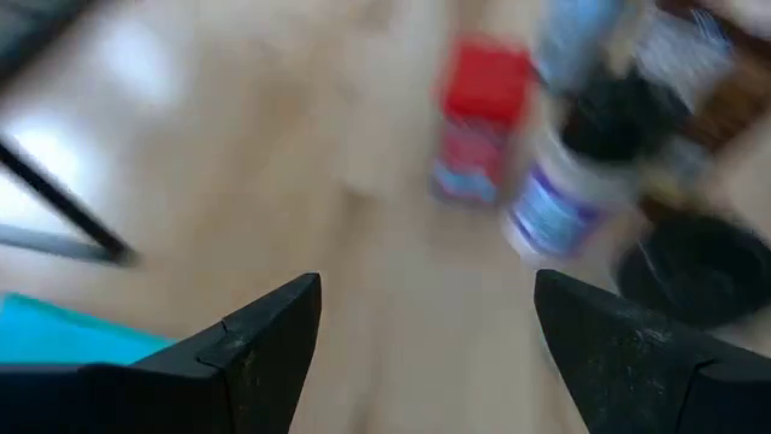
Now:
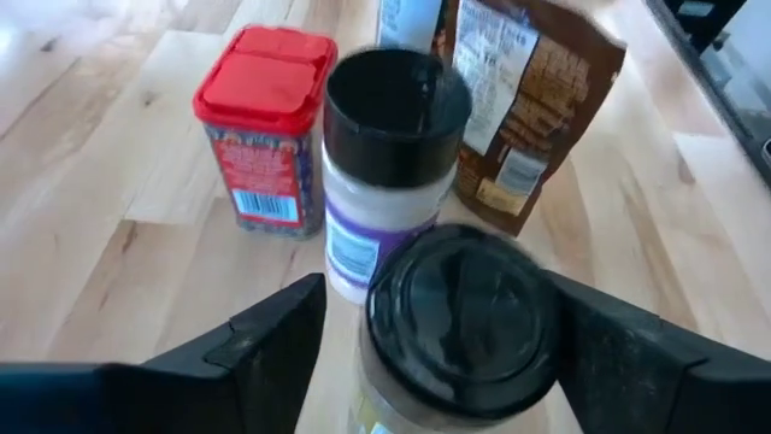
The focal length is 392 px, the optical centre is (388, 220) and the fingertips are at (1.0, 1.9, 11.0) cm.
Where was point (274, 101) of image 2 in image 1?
[498, 94]
